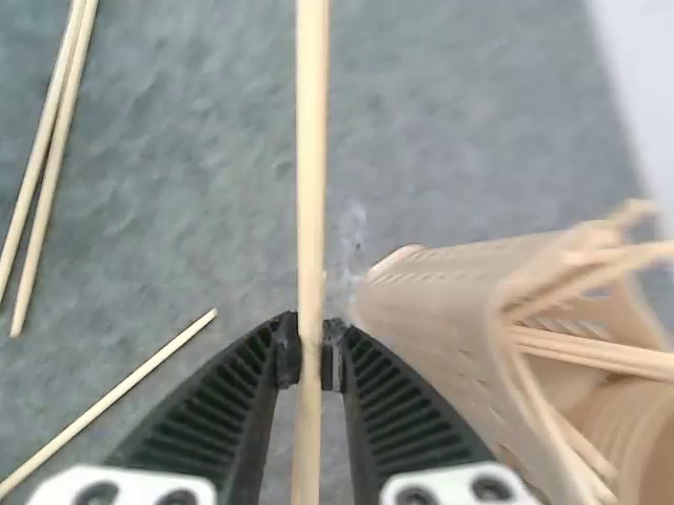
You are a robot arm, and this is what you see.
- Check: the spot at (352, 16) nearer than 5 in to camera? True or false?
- false
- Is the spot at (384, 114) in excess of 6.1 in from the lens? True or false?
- true
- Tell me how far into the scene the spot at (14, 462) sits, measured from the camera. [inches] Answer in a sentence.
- Measured from the camera, the spot at (14, 462) is 10.0 in away.
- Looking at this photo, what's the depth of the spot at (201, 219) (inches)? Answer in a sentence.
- The camera is separated from the spot at (201, 219) by 11.6 in.
